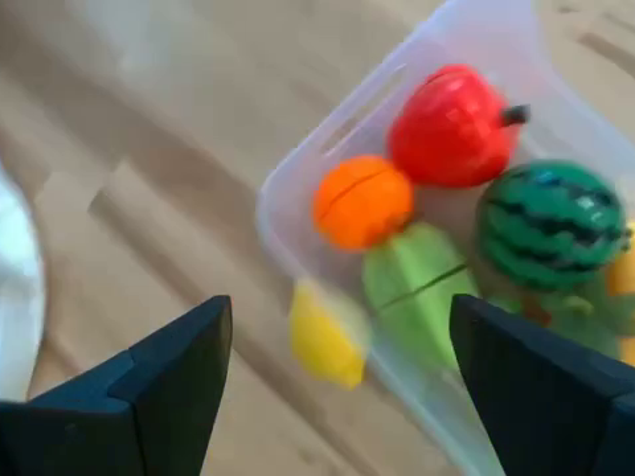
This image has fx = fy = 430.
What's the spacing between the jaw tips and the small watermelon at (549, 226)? approx. 11.8 cm
